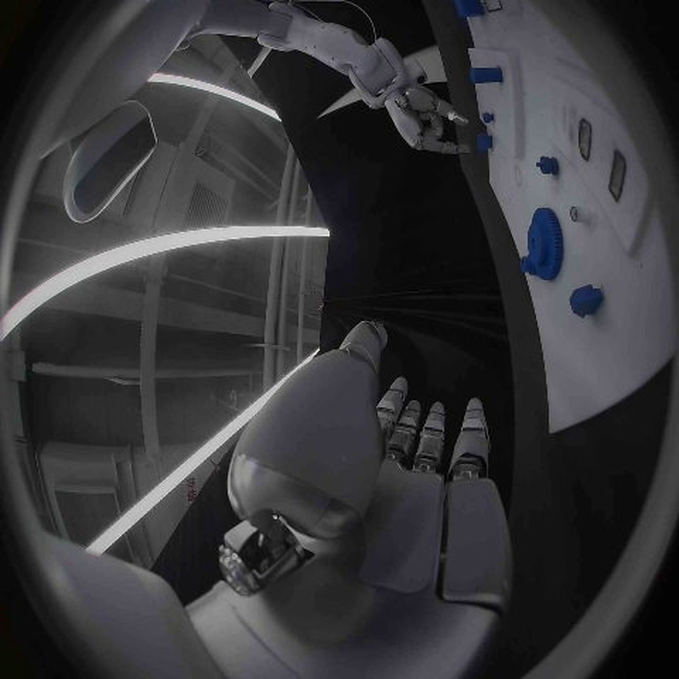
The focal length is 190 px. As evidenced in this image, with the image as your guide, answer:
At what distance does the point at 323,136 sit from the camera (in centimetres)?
102.7

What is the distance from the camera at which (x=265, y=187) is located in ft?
8.175

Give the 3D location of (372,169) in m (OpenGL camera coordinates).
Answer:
(0.207, 0.934, -1.111)

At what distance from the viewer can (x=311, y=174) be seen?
49.71 inches

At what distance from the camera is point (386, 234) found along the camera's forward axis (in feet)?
4.293

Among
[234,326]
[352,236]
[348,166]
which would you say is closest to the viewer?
[348,166]

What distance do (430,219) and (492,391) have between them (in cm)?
93.6

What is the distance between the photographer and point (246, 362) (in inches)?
87.63

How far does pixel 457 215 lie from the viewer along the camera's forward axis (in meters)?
1.000

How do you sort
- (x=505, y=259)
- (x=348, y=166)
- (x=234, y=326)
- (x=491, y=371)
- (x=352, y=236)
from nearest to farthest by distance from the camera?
1. (x=505, y=259)
2. (x=491, y=371)
3. (x=348, y=166)
4. (x=352, y=236)
5. (x=234, y=326)

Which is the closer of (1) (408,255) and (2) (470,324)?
(2) (470,324)

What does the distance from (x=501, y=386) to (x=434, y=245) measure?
0.797 m

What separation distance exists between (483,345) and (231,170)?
3091 mm

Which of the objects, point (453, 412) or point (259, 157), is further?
point (259, 157)

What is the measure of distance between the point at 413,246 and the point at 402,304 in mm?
341

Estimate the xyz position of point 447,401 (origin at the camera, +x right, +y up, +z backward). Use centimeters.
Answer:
(45.7, -21.0, -75.0)

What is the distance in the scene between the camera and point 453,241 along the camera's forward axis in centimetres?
102.4

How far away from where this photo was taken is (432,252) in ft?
3.628

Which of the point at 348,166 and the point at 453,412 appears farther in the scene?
the point at 348,166

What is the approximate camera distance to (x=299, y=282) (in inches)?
112.73

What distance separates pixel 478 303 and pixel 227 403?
2.544 meters

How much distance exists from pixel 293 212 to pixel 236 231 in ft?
5.079

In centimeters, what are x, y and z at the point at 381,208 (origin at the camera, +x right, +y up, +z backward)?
(29.1, 79.3, -130.7)
